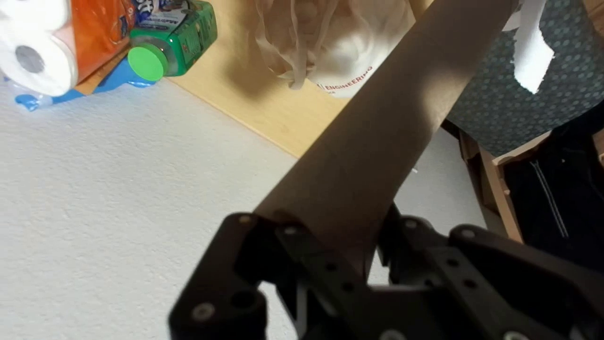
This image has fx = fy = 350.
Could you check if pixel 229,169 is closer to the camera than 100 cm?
Yes
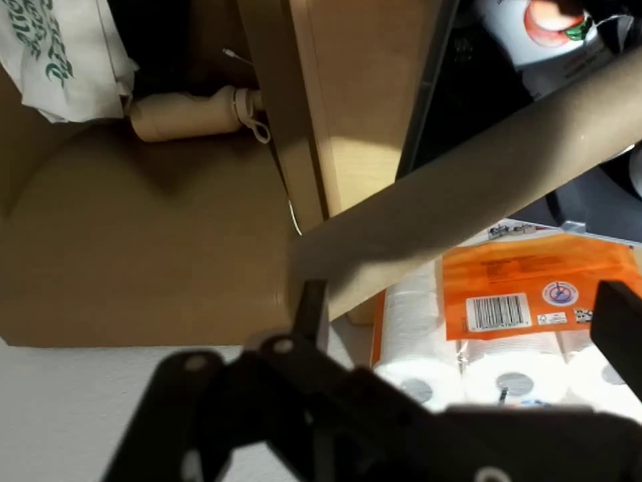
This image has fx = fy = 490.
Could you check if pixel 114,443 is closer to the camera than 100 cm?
Yes
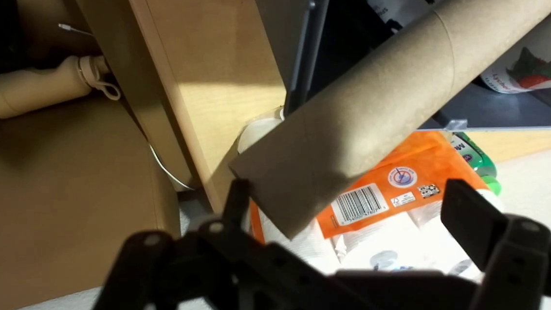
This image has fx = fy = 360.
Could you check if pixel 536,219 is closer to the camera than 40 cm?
No
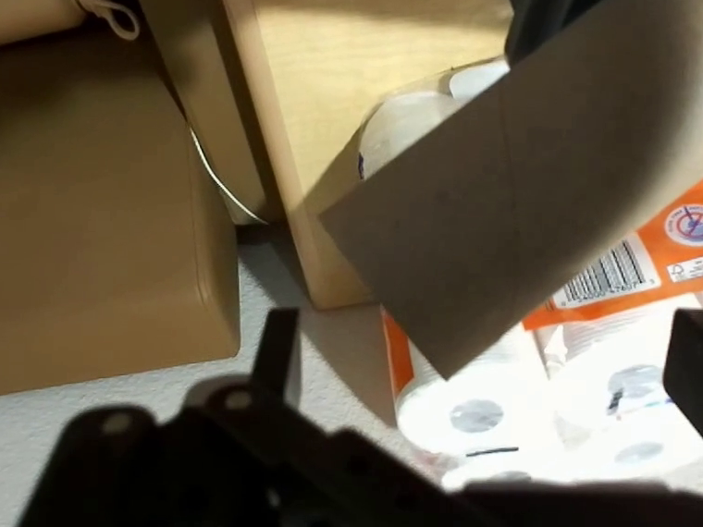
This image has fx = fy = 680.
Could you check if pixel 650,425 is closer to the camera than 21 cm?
No
